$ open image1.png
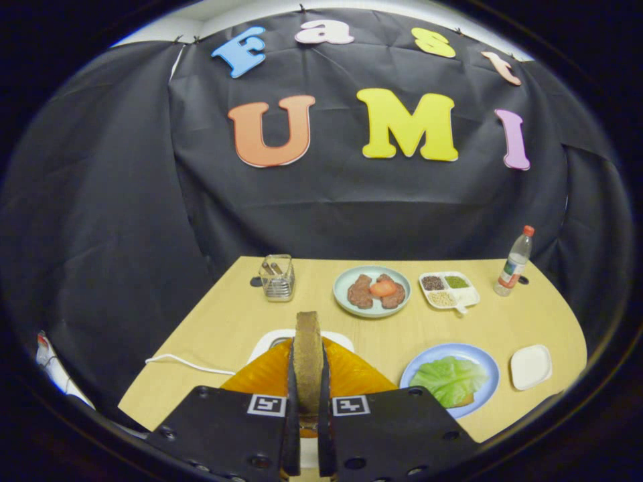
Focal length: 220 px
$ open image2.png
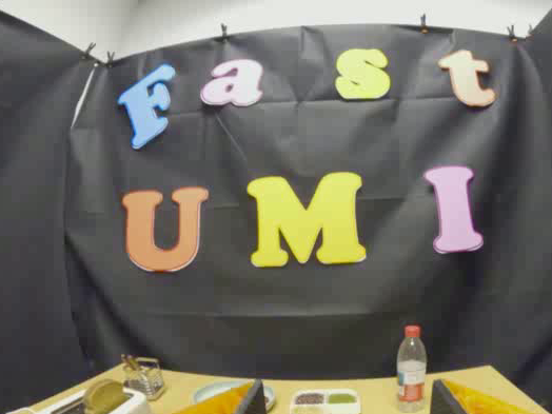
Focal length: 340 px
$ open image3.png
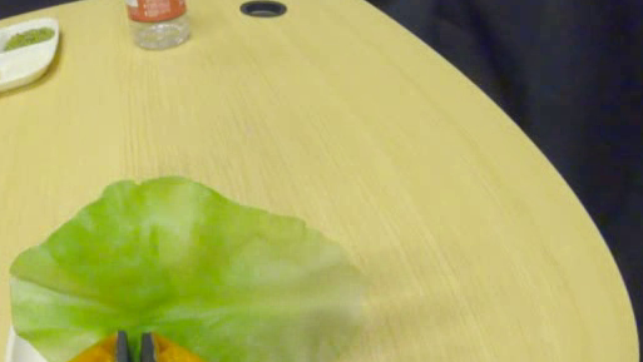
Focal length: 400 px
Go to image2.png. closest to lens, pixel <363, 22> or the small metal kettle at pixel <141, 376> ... the small metal kettle at pixel <141, 376>
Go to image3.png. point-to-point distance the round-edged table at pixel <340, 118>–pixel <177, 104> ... 13.0 cm
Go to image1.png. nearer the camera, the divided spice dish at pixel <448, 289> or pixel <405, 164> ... the divided spice dish at pixel <448, 289>
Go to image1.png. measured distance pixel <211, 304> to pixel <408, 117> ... 93.6 cm
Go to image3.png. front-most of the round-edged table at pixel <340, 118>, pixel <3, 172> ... pixel <3, 172>
